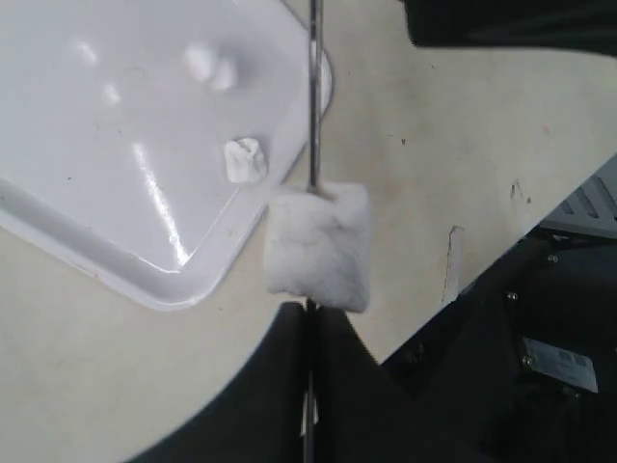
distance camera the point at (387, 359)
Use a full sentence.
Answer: Seen from the camera, the point at (387, 359) lies at a depth of 38.3cm.
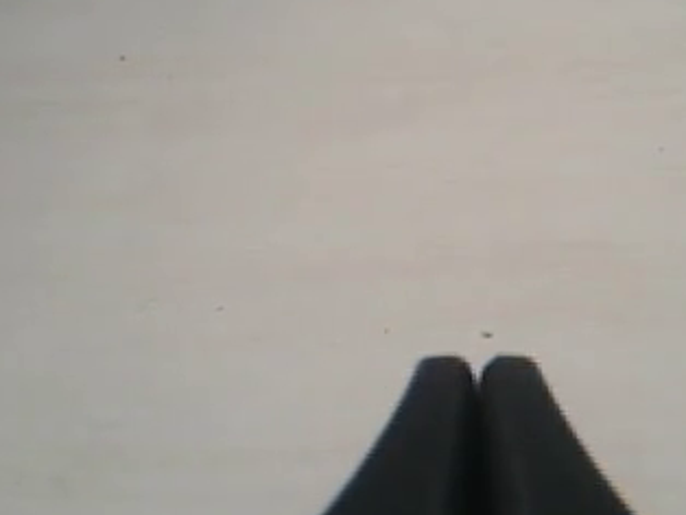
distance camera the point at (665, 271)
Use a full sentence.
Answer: Seen from the camera, the point at (665, 271) lies at a depth of 38.9cm.
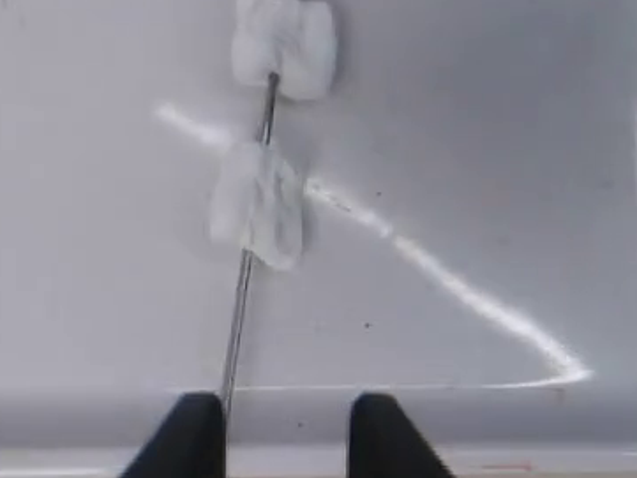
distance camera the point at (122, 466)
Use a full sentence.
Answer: Seen from the camera, the point at (122, 466) lies at a depth of 20.2cm.
